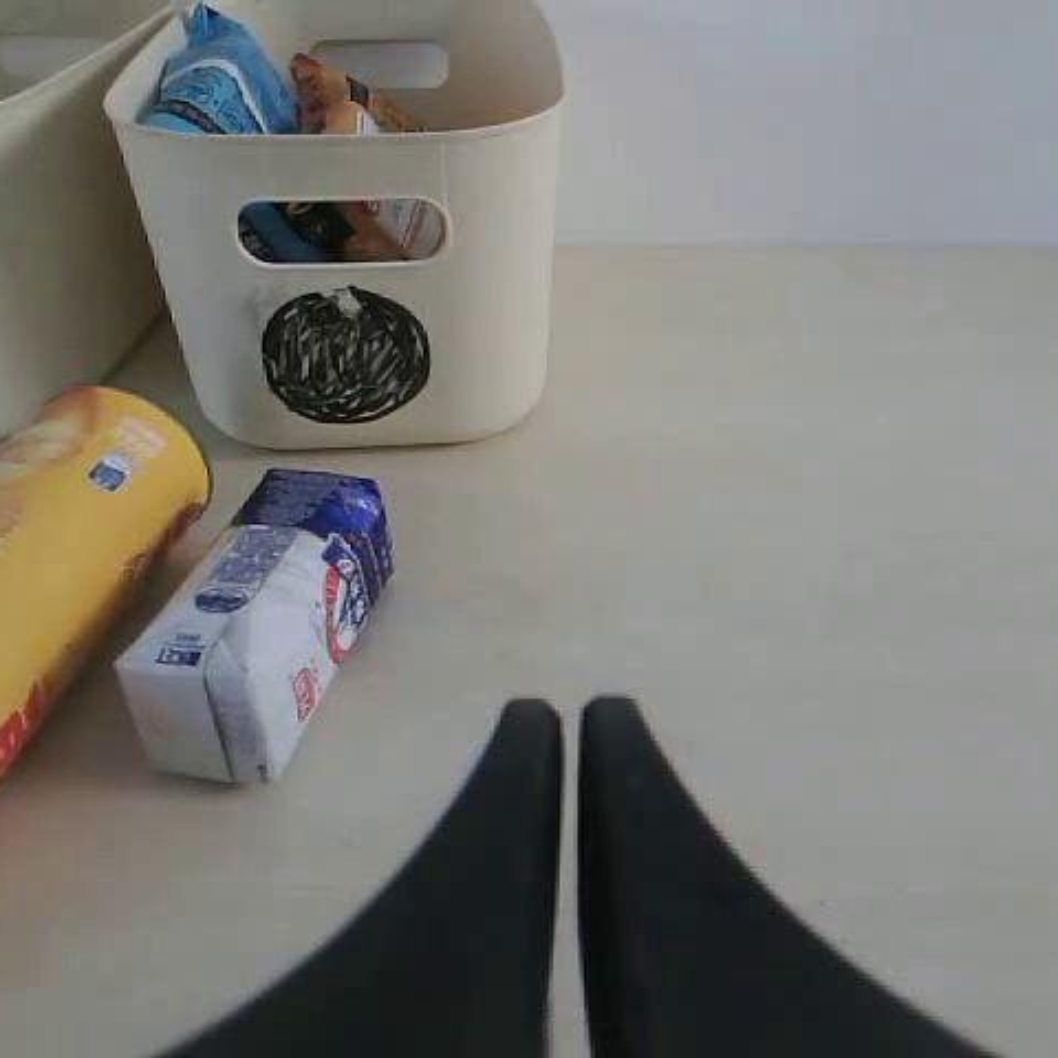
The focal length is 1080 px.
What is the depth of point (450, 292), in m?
0.434
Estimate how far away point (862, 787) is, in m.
0.335
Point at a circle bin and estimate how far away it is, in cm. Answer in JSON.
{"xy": [461, 314], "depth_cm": 44.2}
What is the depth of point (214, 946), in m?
0.289
